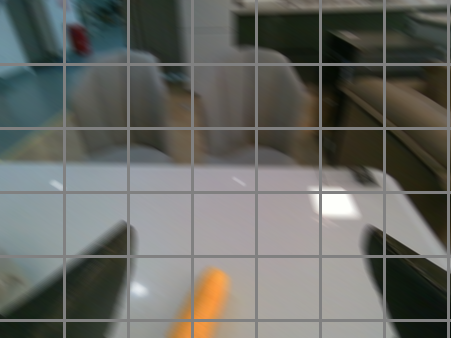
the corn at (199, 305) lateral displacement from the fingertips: left 0.05 meters
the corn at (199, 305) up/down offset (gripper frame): down 0.28 meters
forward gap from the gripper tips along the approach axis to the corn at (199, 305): 0.17 meters
